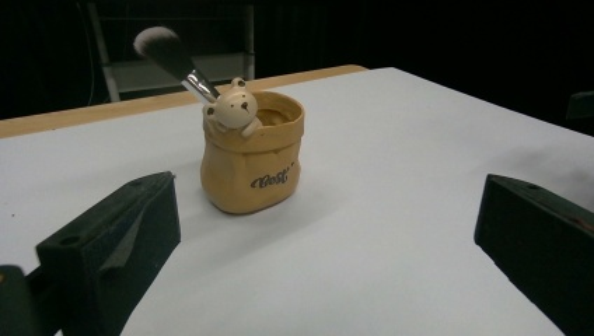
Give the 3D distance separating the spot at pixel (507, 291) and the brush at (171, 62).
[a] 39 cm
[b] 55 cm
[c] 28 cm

[c]

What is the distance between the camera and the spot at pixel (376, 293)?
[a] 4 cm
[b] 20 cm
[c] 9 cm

[b]

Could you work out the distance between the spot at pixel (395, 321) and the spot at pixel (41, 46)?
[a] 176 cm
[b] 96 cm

[a]

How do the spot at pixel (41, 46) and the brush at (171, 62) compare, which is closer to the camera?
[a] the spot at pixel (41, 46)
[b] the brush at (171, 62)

[b]

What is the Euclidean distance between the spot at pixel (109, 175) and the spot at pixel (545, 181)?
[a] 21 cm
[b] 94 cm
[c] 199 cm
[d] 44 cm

[d]

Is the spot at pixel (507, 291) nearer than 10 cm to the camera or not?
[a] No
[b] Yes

[a]

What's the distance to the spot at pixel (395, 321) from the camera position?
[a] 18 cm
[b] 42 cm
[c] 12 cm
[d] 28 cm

[a]

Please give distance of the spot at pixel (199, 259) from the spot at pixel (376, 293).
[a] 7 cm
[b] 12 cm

[b]

